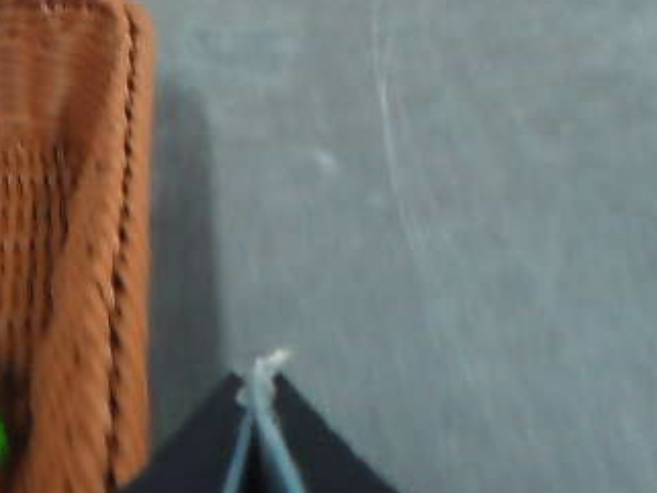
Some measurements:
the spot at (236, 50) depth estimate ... 46.6 cm.
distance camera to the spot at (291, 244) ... 34.2 cm.
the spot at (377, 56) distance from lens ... 46.5 cm.
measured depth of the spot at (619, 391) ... 29.0 cm.
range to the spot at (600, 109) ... 42.7 cm.
